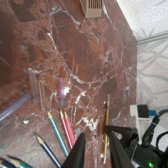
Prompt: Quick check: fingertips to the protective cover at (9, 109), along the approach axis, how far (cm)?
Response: 3.0cm

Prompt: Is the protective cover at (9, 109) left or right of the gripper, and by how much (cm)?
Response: left by 11.0cm

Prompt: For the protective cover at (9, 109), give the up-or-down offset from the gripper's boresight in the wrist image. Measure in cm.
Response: up by 0.7cm

